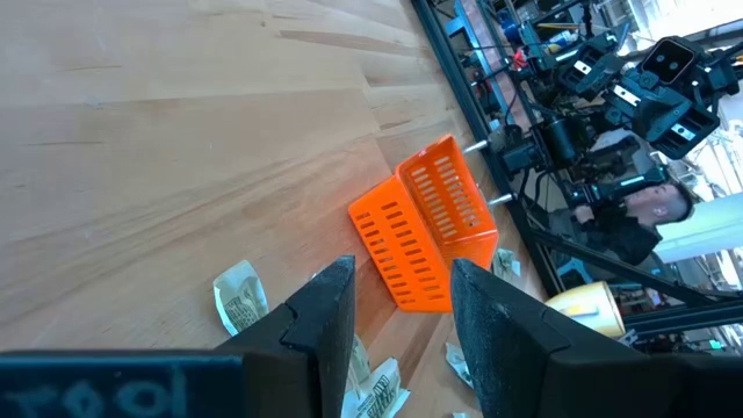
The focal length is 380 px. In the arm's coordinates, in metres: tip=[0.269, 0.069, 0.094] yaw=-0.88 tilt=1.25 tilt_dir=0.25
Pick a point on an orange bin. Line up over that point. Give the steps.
Orange bin: at (392, 216)
Going straight down, the gripper lands at: (204, 351)
Gap right in the picture ≈ 0.079 m
Gap up in the picture ≈ 0.102 m
Picture right, in the arm's axes = (cos(yaw), sin(yaw)) = (cos(-0.88), sin(-0.88)) = (0.637, -0.771)
Picture up, in the arm's axes = (-sin(yaw), cos(yaw)) = (0.771, 0.637)
Move = gap right × picture right + gap up × picture up = 0.079 × (0.637, -0.771) + 0.102 × (0.771, 0.637) = (0.129, 0.004) m
New position = tip + move = (0.269, 0.069) + (0.129, 0.004) = (0.398, 0.073) m
Distance to move = √(0.129² + 0.004²) = 0.129 m
Lined up before the move (within 0.02 m)? 0.129 ≥ 0.02, so no
